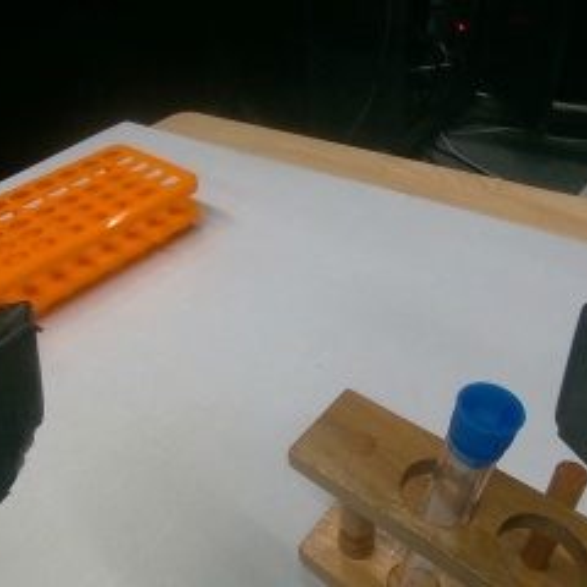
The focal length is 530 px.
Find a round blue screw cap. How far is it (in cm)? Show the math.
Position in the image: (487, 421)
Edge pixels: (459, 456), (504, 389)
Size in the image = √((504 − 459)² + (456 − 389)²) = 81 px
Physical size ≈ 2.1 cm
Depth = focal length × physical size / size in the image = 530 × 2.1 / 81 = 13.7 cm
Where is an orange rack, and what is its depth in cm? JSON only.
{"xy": [25, 248], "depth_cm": 37.7}
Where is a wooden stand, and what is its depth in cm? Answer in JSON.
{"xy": [360, 453], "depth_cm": 17.2}
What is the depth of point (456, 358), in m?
0.309
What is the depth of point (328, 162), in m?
0.565
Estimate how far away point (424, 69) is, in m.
1.732
